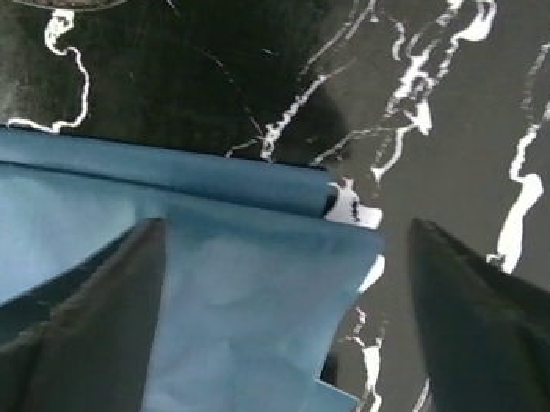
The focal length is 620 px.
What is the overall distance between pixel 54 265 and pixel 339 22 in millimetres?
97

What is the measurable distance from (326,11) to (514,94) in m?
0.062

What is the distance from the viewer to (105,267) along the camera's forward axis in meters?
0.114

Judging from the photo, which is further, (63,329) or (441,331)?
(441,331)

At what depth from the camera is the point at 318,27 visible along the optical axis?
150 millimetres

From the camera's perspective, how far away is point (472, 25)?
0.158 meters

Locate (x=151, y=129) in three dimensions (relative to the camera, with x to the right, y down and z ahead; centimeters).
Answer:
(-3.1, -1.9, 15.3)

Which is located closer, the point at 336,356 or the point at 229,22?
the point at 229,22

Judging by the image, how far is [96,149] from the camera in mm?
153

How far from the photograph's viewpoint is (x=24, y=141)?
148 mm

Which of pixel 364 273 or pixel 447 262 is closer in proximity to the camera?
pixel 447 262

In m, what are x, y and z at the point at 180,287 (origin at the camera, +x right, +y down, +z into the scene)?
(-0.026, 0.023, 0.176)

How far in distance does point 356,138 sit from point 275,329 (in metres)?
0.064

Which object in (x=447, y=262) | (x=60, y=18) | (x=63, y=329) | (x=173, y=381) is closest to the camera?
(x=63, y=329)

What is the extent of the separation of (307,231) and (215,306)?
37mm

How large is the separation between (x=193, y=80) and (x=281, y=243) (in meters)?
0.051

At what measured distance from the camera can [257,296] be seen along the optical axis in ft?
0.593

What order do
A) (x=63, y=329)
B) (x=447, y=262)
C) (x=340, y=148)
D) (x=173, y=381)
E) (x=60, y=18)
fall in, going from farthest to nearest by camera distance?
1. (x=173, y=381)
2. (x=340, y=148)
3. (x=60, y=18)
4. (x=447, y=262)
5. (x=63, y=329)

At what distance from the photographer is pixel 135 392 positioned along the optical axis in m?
0.127

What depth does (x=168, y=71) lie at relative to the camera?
14.7cm

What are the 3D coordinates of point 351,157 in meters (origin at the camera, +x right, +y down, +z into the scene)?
(0.021, -0.014, 0.169)

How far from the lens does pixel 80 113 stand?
0.485 feet

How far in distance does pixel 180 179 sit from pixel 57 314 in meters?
0.073
